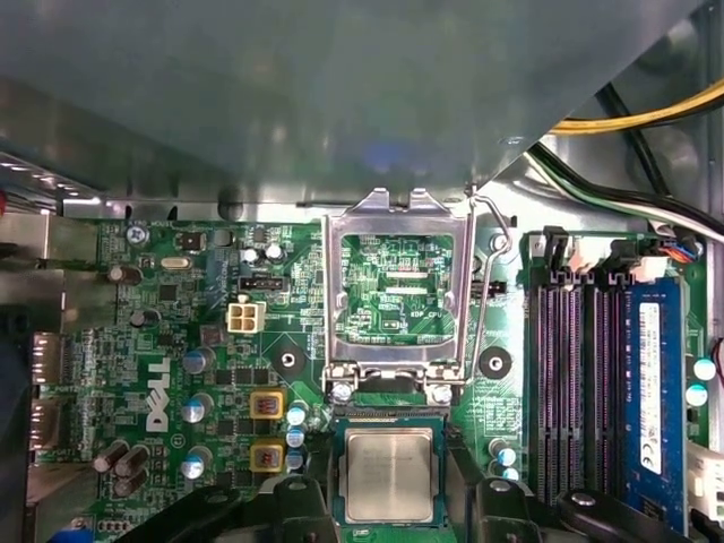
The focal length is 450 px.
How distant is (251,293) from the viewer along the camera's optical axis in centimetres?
16.2

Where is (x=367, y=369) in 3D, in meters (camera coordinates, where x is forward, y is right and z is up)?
(0.156, 0.002, -0.032)

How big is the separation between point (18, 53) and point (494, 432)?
0.165 metres

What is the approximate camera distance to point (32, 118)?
3.58 inches

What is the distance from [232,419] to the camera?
16.0 centimetres

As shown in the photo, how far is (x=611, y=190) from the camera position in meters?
0.165

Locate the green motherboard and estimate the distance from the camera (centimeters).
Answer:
(171, 328), 16.1 centimeters

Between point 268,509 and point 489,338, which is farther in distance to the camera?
point 489,338

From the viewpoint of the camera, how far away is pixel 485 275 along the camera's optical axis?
15.0 centimetres

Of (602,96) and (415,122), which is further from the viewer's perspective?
(602,96)

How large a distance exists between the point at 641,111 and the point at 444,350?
129 millimetres

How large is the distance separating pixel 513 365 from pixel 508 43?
127 mm

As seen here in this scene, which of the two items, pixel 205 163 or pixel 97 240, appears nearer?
pixel 205 163

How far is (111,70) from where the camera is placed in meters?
0.071

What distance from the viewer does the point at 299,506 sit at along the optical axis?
0.317 ft

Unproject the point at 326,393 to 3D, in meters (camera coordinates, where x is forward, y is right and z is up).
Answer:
(0.161, -0.013, -0.042)

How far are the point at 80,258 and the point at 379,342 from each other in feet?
0.352

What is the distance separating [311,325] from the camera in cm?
16.3
